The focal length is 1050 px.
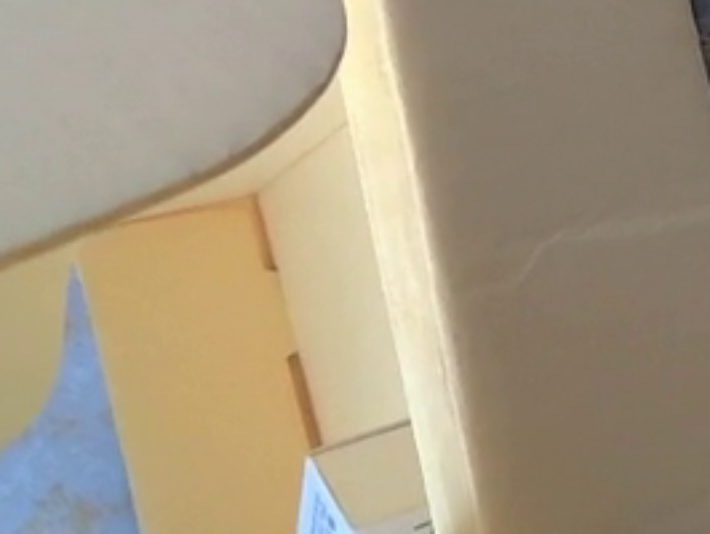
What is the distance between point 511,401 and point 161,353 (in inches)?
6.54

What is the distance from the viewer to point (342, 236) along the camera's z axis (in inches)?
8.27

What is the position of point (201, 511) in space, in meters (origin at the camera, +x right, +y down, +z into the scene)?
(-0.033, 0.055, 0.249)

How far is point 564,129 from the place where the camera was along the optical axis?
99 millimetres

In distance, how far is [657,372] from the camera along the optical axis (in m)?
0.099

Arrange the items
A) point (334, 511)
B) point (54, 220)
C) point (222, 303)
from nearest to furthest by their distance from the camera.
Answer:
point (54, 220) < point (334, 511) < point (222, 303)

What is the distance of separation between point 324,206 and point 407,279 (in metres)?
0.122

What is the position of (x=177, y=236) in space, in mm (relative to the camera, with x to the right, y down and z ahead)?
(-39, -7, 249)

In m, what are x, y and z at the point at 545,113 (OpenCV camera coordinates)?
(0.018, -0.015, 0.099)

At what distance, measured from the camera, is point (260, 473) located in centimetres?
25.1

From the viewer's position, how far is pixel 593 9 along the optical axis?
0.103m

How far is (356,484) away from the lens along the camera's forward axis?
5.63 inches

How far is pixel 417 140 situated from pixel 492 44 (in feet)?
0.043

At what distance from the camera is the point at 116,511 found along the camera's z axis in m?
0.811

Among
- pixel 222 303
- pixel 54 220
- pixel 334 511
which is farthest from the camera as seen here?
pixel 222 303

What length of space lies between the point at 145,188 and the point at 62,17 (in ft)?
0.053

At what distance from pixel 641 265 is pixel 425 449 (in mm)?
28

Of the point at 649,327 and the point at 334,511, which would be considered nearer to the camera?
the point at 649,327

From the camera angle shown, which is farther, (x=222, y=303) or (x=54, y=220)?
(x=222, y=303)

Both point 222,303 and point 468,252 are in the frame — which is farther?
point 222,303

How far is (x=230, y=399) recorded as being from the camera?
0.822 ft

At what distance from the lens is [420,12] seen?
95 millimetres
